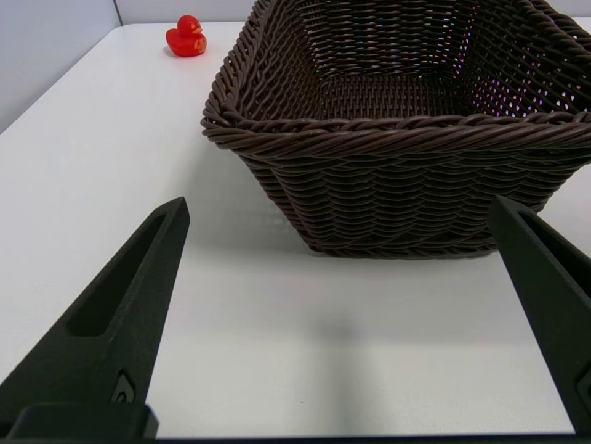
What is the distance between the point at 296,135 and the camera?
0.516 feet

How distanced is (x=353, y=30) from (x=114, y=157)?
25.4 centimetres

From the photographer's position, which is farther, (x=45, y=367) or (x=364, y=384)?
(x=364, y=384)

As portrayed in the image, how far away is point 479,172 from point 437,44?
277mm

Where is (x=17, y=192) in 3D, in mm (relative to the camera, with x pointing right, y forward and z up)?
(-216, 317, 23)

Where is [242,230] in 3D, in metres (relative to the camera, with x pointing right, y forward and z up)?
(-0.035, 0.267, -0.006)

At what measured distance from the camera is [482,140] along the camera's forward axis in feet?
0.482

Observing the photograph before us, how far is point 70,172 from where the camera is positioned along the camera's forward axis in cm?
33.5

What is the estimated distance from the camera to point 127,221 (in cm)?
28.2

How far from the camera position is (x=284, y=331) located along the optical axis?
20.5cm

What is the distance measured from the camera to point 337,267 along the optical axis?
0.775ft

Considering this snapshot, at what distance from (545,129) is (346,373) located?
0.437 feet

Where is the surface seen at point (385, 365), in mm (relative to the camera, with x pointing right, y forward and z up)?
(43, 186, -69)

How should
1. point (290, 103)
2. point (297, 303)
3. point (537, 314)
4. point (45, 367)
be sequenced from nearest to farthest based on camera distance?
1. point (45, 367)
2. point (537, 314)
3. point (297, 303)
4. point (290, 103)

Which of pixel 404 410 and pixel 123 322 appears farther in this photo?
pixel 404 410

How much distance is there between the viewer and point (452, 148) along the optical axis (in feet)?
0.491

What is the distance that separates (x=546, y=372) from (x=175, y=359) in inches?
6.98

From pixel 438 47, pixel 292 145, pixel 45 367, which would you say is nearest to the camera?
pixel 45 367

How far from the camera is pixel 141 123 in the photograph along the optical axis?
15.50 inches

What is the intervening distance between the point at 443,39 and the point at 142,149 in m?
0.305

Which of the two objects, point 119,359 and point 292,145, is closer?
point 119,359

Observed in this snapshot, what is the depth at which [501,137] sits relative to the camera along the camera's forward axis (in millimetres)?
146

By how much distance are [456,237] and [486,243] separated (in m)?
0.020
